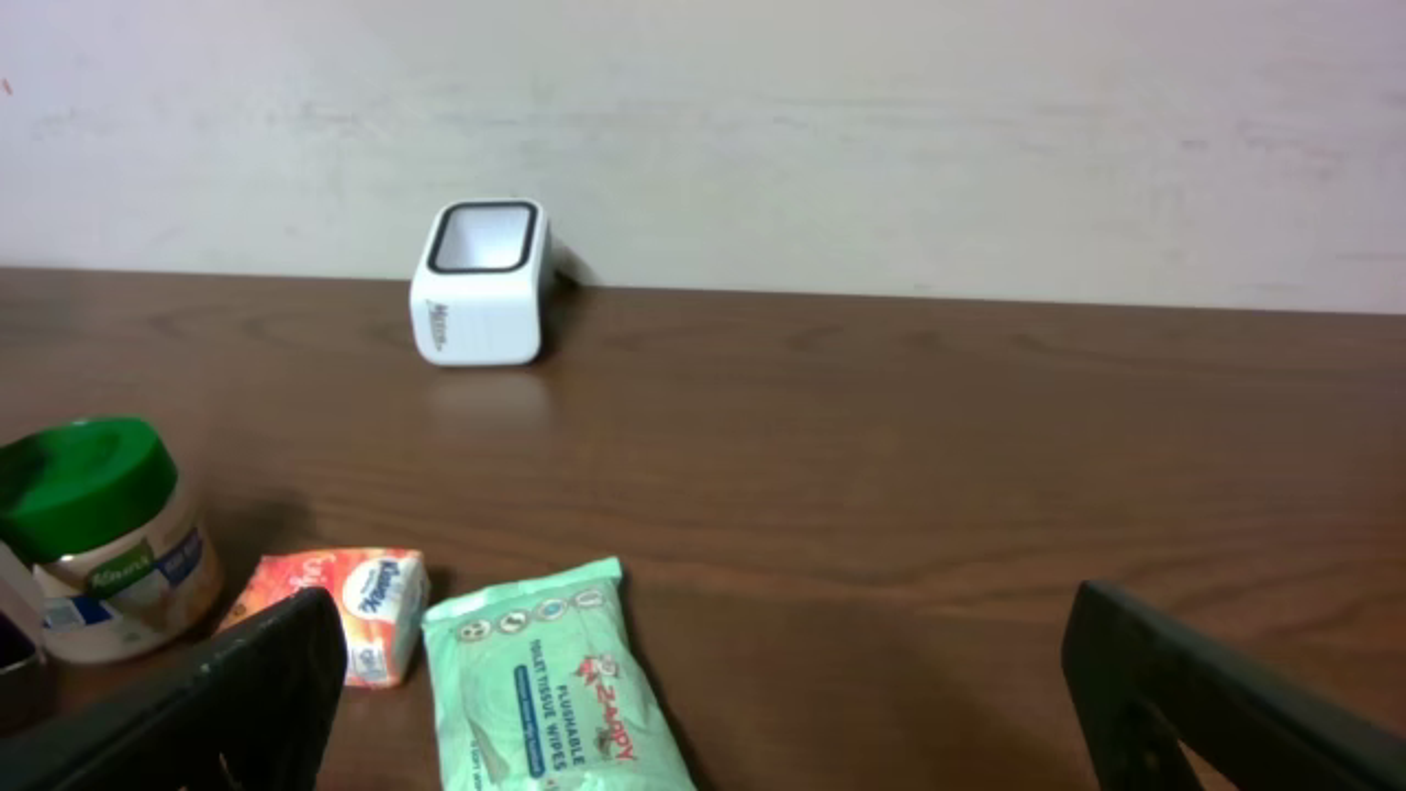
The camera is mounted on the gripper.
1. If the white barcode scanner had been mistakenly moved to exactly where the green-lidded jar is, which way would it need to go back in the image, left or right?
Right.
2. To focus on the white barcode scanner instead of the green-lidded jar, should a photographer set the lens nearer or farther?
Farther.
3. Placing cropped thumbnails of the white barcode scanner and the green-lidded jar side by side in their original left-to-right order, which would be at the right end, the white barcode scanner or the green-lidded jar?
The white barcode scanner.
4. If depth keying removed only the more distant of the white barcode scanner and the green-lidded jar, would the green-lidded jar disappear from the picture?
No.
